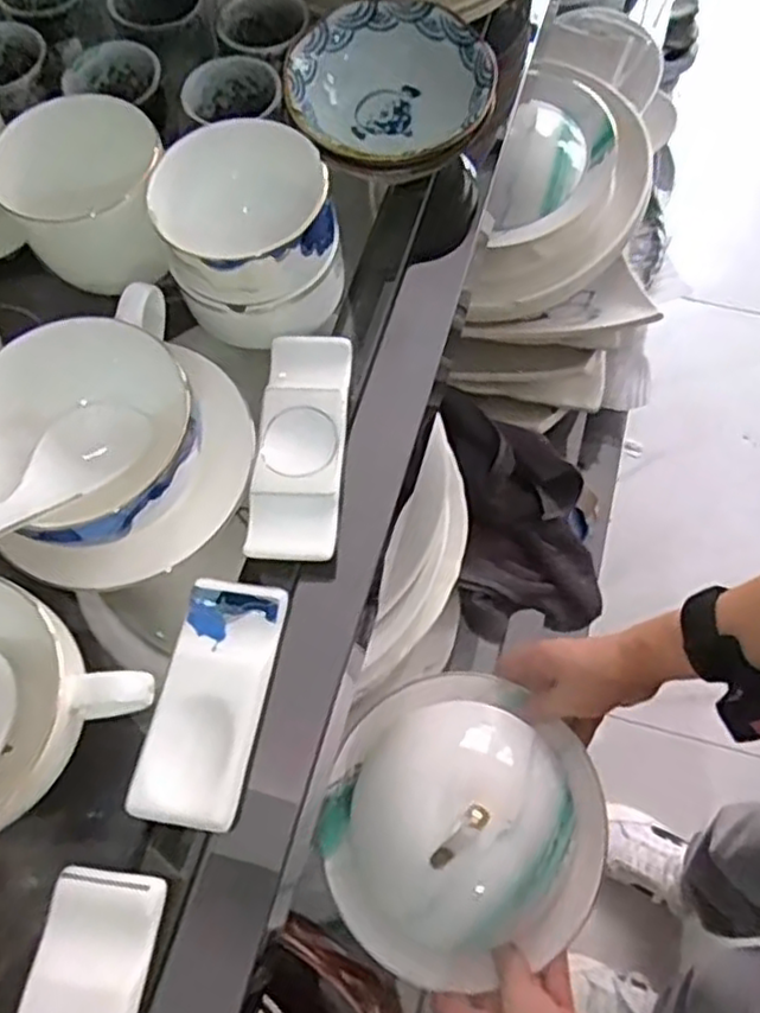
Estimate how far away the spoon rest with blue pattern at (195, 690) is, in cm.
28.8
